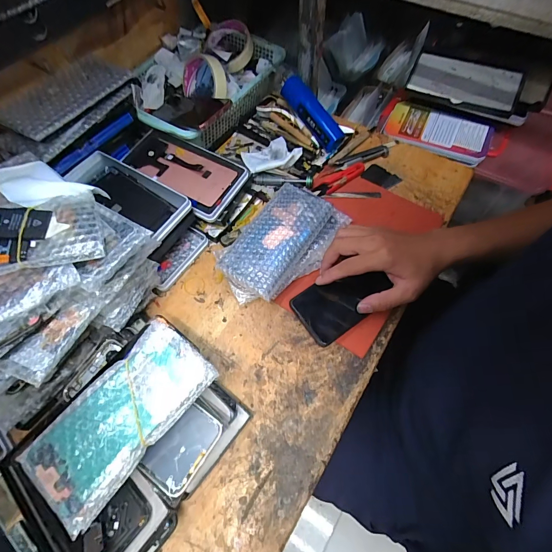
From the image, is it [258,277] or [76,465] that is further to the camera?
[258,277]

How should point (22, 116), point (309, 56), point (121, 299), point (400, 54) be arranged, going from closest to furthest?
point (121, 299), point (22, 116), point (309, 56), point (400, 54)

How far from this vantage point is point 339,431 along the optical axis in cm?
36.4

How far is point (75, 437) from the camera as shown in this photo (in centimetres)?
29.5

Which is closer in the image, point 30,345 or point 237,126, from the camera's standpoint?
point 30,345

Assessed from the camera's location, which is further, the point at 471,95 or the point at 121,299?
the point at 471,95

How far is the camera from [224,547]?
322 mm

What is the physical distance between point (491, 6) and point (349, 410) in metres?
0.47

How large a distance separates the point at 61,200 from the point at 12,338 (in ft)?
0.45

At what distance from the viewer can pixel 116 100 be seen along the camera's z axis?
1.482ft

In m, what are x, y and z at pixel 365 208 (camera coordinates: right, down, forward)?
(0.134, -0.100, 0.486)

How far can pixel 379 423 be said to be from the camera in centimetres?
45.5

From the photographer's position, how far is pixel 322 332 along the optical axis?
1.320ft

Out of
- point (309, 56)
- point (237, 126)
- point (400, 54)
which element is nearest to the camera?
point (309, 56)

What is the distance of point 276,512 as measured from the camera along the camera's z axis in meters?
0.33

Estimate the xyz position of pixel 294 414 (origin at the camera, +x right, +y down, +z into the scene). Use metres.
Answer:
(0.022, 0.159, 0.374)

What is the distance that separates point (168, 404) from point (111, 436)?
55mm

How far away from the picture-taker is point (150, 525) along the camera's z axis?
30.4 centimetres

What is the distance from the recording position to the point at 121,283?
1.141 ft

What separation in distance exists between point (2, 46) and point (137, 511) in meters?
0.48

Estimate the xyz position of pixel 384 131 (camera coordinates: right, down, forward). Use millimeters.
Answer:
(192, -256, 577)

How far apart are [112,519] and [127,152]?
0.47 m

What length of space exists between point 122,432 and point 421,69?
68.2 centimetres
